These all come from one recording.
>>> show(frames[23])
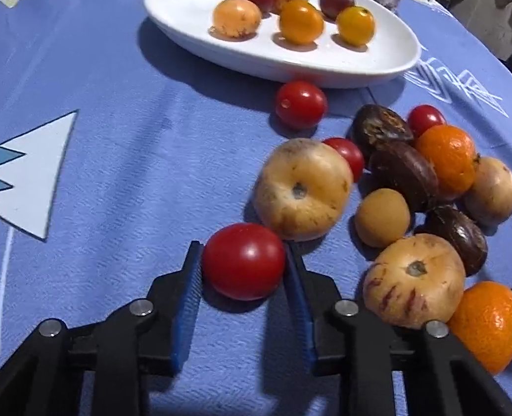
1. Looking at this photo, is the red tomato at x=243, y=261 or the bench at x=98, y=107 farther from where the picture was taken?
Of the red tomato at x=243, y=261 and the bench at x=98, y=107, the camera is farther from the bench.
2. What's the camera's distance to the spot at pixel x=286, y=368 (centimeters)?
The camera's distance to the spot at pixel x=286, y=368 comes out to 11.1 centimetres.
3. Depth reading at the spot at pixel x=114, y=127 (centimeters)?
From the lens, the spot at pixel x=114, y=127 is about 16.3 centimetres away.
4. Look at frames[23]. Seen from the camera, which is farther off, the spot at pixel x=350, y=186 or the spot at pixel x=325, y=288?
Of the spot at pixel x=350, y=186 and the spot at pixel x=325, y=288, the one farther from the camera is the spot at pixel x=350, y=186.
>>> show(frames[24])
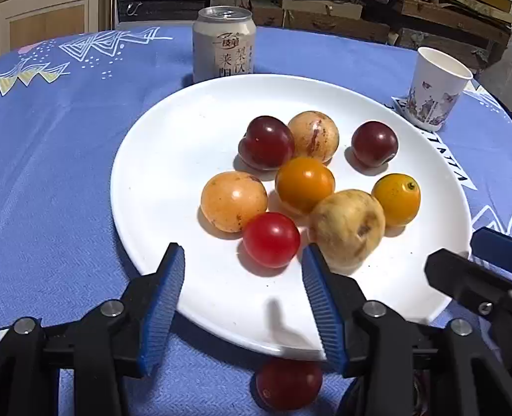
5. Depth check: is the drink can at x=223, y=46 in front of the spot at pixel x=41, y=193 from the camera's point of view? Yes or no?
no
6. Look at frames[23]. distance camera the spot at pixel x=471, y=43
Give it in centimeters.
The camera is separated from the spot at pixel x=471, y=43 by 37.4 centimetres.
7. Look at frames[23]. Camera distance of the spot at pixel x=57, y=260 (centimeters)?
Looking through the camera, the spot at pixel x=57, y=260 is about 11.8 centimetres away.
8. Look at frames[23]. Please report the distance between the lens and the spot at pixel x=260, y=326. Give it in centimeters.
Relative to the camera, the spot at pixel x=260, y=326 sits at a depth of 11.9 centimetres.
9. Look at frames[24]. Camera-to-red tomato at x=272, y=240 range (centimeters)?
The red tomato at x=272, y=240 has a depth from the camera of 16.1 centimetres.
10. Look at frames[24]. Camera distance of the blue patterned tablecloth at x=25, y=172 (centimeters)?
The blue patterned tablecloth at x=25, y=172 appears at a camera distance of 20.9 centimetres.
